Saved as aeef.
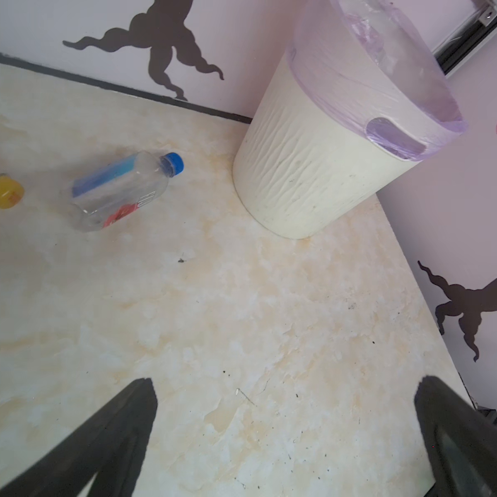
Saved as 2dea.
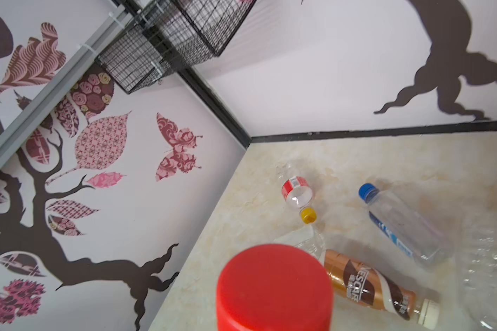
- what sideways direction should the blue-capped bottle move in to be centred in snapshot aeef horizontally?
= right
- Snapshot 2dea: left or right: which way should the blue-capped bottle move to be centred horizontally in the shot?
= left
